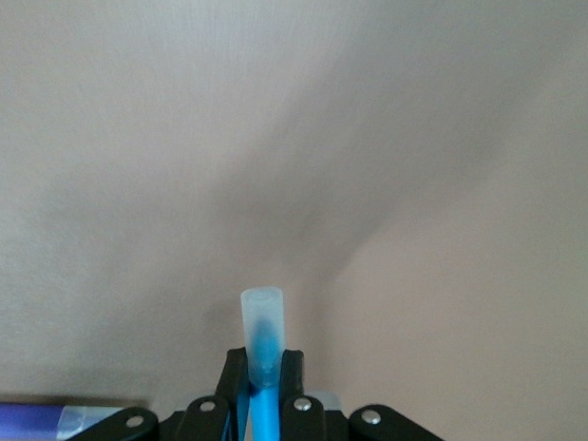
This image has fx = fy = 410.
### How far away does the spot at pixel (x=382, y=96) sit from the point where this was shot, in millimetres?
195 millimetres

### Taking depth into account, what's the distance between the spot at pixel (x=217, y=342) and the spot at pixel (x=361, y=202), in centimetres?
10.4 centimetres

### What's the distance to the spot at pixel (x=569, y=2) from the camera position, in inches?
7.9 inches

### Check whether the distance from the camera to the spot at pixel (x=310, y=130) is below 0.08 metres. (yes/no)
no

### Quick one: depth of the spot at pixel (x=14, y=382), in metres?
0.197 metres

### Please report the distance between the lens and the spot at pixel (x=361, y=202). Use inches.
8.2 inches

